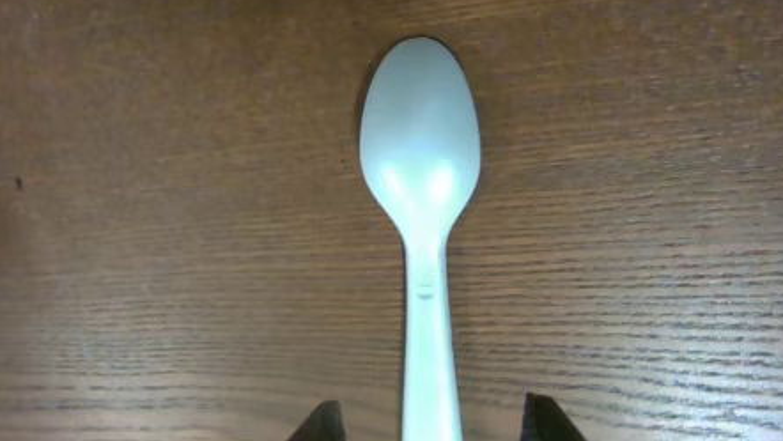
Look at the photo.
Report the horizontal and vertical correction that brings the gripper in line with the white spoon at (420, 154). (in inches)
right 0.0 inches and up 0.9 inches

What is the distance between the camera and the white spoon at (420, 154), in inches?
around 6.0 inches

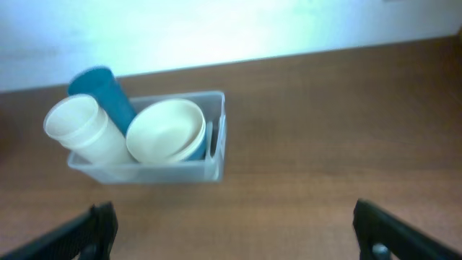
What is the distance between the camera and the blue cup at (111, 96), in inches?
around 18.1 inches

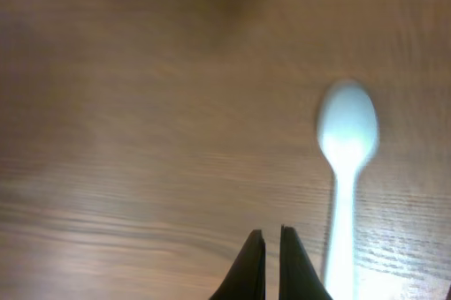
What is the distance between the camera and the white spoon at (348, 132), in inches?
around 6.9 inches

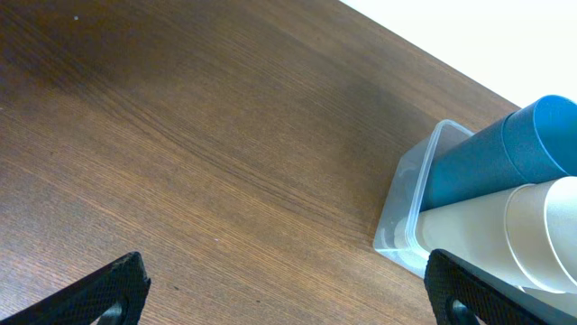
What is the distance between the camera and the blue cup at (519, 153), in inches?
around 10.5 inches

